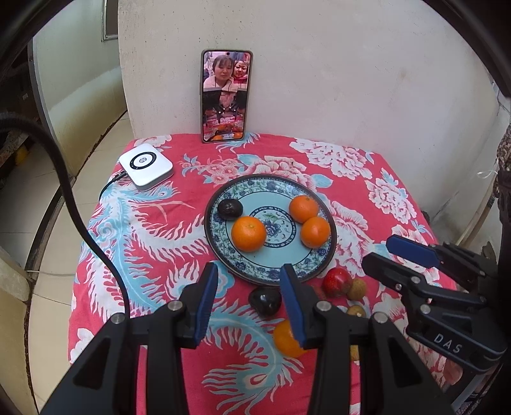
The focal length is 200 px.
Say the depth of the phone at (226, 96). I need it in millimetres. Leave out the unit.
259
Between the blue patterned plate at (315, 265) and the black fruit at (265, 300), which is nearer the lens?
black fruit
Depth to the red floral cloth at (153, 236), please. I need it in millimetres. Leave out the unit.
196
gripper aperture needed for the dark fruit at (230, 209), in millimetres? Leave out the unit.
28
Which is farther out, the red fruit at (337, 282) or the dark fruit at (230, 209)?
dark fruit
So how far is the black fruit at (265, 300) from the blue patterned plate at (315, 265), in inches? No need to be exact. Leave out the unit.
3
